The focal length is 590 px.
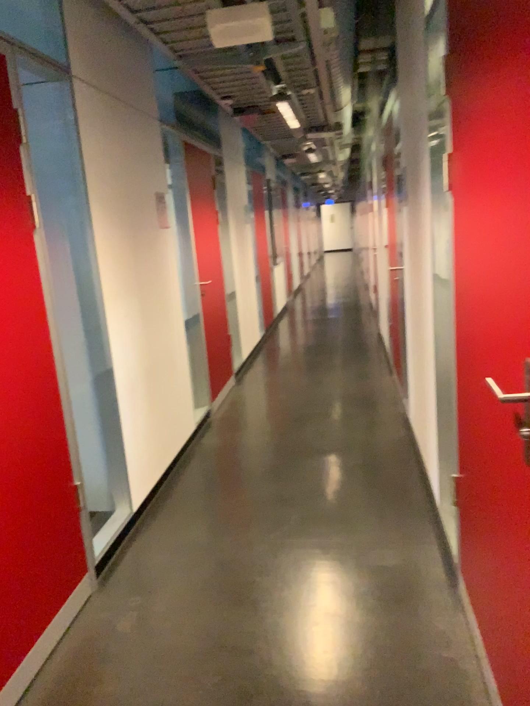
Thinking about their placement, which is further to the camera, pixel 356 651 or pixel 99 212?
pixel 99 212

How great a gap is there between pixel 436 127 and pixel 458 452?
1190 mm

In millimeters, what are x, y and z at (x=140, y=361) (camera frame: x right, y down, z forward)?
(-667, 87, 3205)

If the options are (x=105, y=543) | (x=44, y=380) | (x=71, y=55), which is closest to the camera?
(x=44, y=380)

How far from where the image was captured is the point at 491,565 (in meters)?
1.62

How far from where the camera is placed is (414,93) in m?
2.81

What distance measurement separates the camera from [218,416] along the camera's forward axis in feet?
15.3

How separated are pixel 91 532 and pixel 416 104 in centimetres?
252

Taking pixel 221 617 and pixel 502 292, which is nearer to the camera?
pixel 502 292

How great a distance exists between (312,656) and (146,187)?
102 inches

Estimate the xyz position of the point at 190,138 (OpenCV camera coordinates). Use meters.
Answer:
(-0.55, -1.55, 4.40)

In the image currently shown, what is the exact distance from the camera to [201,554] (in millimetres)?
2684

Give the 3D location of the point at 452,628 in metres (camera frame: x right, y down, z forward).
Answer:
(0.66, 0.99, 2.07)

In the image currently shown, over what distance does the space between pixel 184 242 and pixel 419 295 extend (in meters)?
1.86

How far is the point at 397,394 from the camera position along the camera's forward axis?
4.78 meters

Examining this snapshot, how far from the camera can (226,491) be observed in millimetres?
3330

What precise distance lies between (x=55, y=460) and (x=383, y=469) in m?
1.93

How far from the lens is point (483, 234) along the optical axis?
1532 mm

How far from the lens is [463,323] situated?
1881 mm

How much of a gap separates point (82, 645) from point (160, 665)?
1.04 feet

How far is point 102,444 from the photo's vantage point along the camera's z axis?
9.68ft

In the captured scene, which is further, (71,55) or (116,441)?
(116,441)

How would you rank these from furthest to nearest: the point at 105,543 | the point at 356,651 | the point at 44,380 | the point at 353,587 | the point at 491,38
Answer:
the point at 105,543
the point at 353,587
the point at 44,380
the point at 356,651
the point at 491,38
